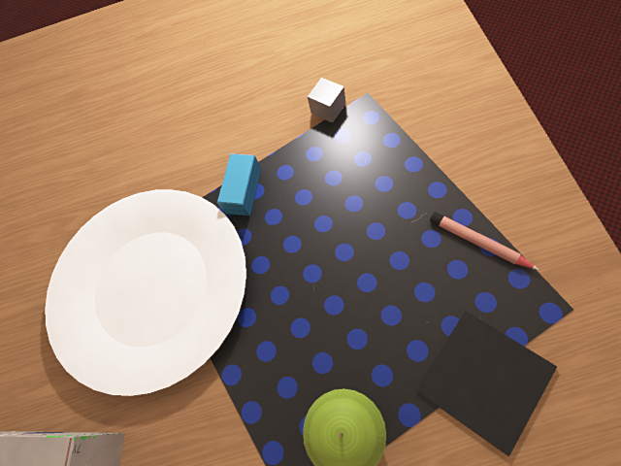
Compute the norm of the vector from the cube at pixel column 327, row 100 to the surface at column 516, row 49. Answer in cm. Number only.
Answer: 108.0
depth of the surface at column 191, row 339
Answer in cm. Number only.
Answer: 43.6
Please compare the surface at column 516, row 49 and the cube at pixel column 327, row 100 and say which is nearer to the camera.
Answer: cube at pixel column 327, row 100
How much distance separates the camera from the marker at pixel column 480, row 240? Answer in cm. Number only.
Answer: 43.0
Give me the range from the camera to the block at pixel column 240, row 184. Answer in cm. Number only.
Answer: 47.3
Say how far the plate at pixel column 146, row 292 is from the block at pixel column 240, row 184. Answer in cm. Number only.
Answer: 15.4
